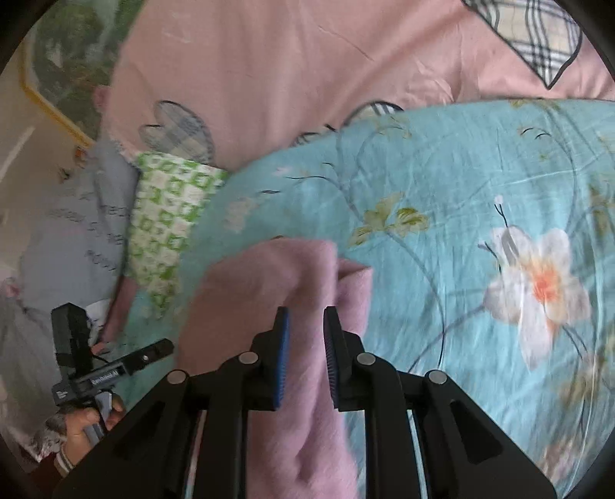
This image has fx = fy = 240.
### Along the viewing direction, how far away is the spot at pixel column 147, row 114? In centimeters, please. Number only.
30.7

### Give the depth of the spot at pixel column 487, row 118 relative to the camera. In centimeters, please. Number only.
15.4

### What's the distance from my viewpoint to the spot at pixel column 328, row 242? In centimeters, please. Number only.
18.7

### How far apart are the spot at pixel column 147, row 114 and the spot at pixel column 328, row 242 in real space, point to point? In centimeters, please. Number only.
41.4

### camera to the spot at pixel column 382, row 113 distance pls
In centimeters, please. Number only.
23.8

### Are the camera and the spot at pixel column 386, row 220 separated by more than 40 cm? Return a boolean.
false

